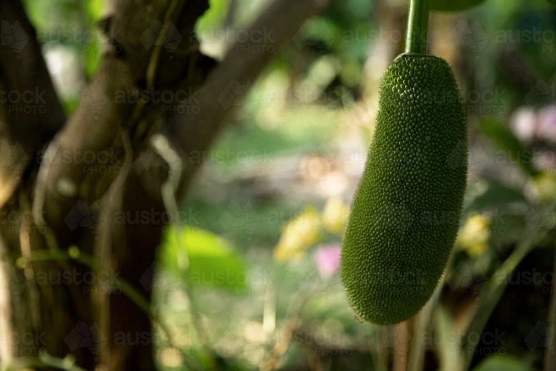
Find the distance between the pink flower at (327, 260) and the camera. Give it in inches. Answer: 44 inches
what depth is the yellow flower at (298, 236) at
Give it in inches. Answer: 44 inches
What is the depth value of the jackfruit? Give it in inches. Answer: 25 inches
